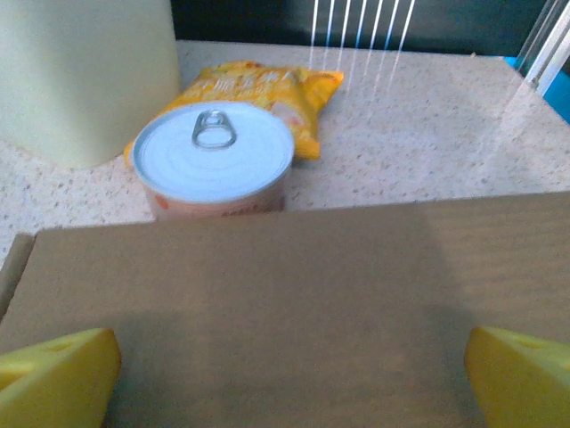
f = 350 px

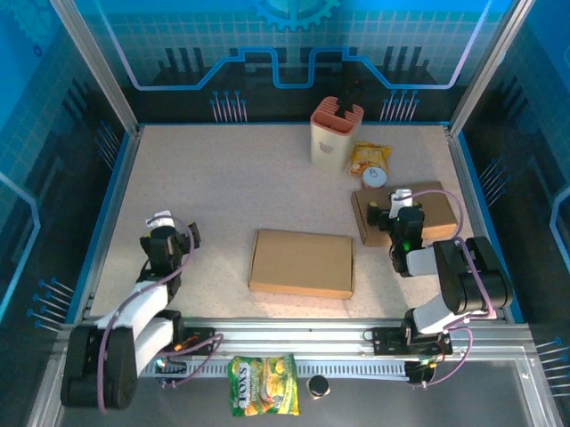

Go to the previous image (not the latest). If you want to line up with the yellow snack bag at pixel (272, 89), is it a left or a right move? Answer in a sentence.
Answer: With the gripper as reference, the yellow snack bag at pixel (272, 89) sits to the left.
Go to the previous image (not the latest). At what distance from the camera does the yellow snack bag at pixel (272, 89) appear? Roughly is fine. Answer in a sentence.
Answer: Looking through the camera, the yellow snack bag at pixel (272, 89) is about 246 mm away.
